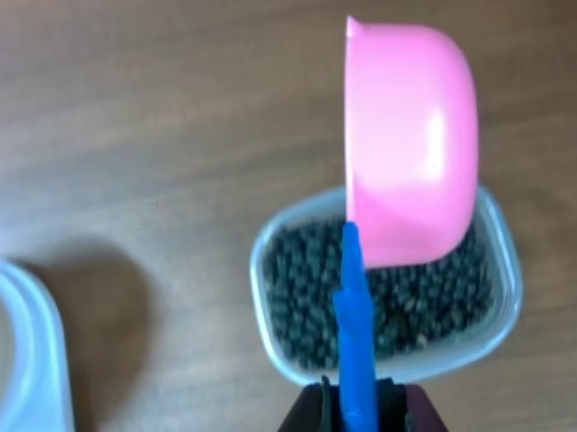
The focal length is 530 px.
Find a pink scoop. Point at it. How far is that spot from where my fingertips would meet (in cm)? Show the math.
Where the fingertips would meet: at (365, 411), depth: about 9.5 cm
Pink scoop: at (410, 105), depth: about 13.1 cm
Ahead = object depth - fingertip depth = 13.1 - 9.5 = 3.6 cm
Right of the fingertips: about 1.1 cm
Down from the fingertips: about -6.2 cm
Distance = sqrt(ahead^2 + right^2 + down^2) = sqrt(3.6^2 + 1.1^2 + (-6.2)^2) = 7.3 cm
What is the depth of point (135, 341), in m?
0.407
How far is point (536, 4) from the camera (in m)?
0.423
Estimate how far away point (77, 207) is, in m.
0.435
